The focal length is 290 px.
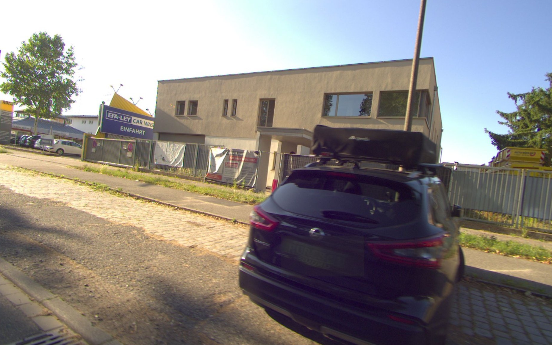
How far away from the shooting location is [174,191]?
11.3m

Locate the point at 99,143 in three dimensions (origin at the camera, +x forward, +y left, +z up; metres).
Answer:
(23.30, 14.04, 2.21)

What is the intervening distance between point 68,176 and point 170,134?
14069 mm

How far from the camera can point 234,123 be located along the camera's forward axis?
21924 millimetres

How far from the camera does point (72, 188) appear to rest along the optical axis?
32.3ft

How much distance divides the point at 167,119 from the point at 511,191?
2414 centimetres

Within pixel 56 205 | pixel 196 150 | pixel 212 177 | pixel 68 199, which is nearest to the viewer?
pixel 56 205

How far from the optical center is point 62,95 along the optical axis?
3793 centimetres

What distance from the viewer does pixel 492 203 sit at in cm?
991

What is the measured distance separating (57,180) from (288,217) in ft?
40.4

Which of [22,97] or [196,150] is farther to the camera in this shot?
[22,97]

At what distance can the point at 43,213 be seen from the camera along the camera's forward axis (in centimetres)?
633

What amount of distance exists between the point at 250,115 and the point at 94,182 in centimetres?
1218

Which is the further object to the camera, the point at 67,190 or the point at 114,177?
the point at 114,177

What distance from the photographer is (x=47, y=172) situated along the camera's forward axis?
12.9m

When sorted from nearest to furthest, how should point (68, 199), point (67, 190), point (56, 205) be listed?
point (56, 205) → point (68, 199) → point (67, 190)

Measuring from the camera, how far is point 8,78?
3507 centimetres

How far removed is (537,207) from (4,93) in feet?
159

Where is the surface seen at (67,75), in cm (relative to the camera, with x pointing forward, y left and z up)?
(4051, 2866, 1285)

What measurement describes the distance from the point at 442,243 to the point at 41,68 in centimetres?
4779

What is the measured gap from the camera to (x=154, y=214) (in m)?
7.42

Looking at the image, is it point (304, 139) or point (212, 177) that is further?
point (212, 177)

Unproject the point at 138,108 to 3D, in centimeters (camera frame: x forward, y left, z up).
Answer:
(2820, 1316, 588)
